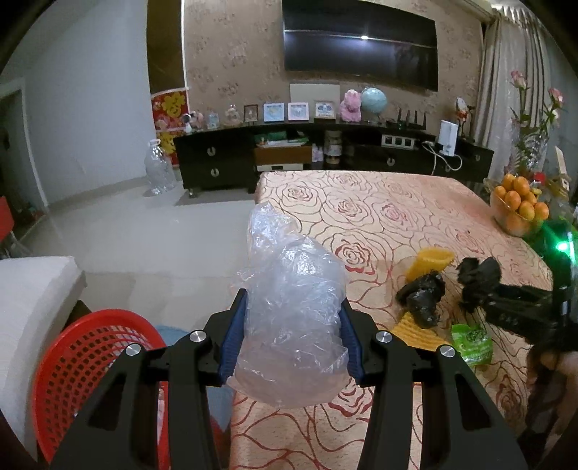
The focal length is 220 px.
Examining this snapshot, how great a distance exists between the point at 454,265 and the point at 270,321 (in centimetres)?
34.1

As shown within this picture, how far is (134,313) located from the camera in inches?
6.61

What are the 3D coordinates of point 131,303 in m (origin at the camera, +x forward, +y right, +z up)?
(0.725, -0.646, -0.258)

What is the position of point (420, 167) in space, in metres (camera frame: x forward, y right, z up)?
(1.238, 0.867, 0.482)

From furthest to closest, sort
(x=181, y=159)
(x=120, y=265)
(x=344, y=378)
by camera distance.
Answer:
(x=181, y=159) > (x=120, y=265) > (x=344, y=378)

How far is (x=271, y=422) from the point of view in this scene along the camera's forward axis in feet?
0.480

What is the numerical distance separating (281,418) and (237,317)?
0.445 feet

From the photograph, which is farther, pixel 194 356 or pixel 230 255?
pixel 230 255

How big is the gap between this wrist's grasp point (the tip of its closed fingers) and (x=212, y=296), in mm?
719

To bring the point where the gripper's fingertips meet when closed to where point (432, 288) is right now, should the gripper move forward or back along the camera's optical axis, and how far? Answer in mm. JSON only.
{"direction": "forward", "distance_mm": 74}

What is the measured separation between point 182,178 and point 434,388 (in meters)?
1.544

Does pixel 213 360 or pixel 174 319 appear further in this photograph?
pixel 174 319

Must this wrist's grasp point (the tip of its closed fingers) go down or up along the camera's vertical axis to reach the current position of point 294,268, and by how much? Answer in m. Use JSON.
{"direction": "up", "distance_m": 0.022}

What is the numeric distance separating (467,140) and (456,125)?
364 mm

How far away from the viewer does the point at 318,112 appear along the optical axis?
118.9cm

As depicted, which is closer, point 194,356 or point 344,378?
point 194,356

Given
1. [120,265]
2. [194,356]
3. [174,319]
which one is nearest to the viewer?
[194,356]

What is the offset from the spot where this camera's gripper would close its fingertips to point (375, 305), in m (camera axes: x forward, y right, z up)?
(0.117, 0.104, -0.043)

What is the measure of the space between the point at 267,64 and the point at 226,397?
5.950ft

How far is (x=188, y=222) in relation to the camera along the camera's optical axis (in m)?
1.185

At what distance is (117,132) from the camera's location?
143.2 cm

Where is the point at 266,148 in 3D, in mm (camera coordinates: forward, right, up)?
(1285, -141, 566)

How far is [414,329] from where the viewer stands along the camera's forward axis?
0.193 m

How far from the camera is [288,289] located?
3.78 inches

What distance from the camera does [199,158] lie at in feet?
4.090

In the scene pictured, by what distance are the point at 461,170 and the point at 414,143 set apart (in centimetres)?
45.5

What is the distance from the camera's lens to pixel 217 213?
4.073ft
